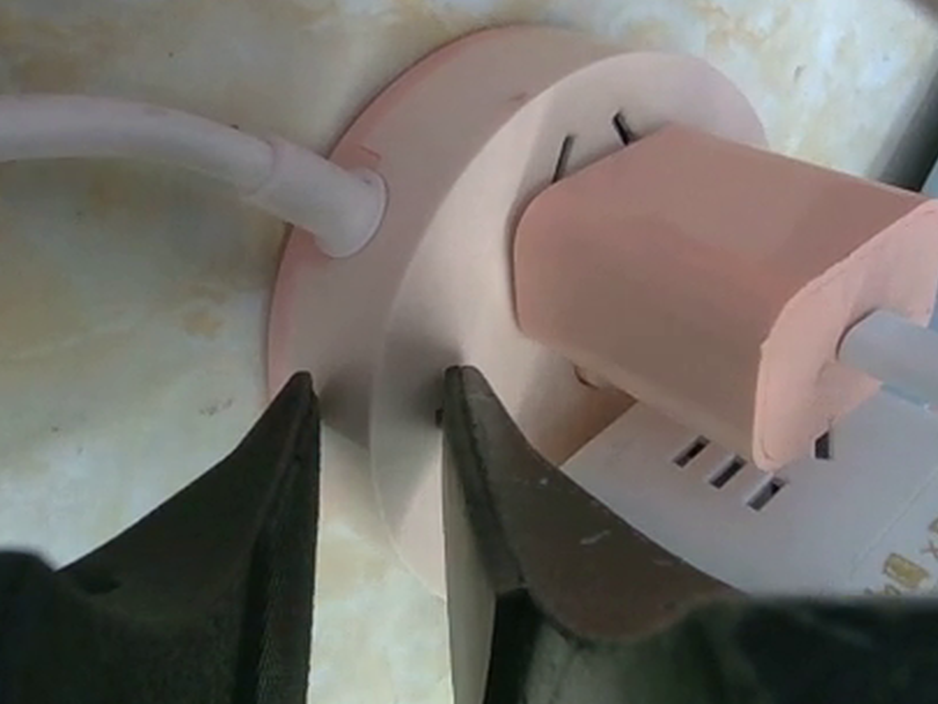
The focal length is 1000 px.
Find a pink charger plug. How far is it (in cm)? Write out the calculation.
Location: (705, 255)
Opposite edges: (515, 232), (843, 332)
Span in pixels = √((843 - 515)² + (332 - 232)²) = 343 px
Real span ≈ 4.5 cm
Depth = focal length · real span / span in pixels = 1000 · 4.5 / 343 = 13.1 cm
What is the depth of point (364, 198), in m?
0.141
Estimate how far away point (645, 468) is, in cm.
14.7
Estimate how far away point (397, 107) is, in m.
0.153
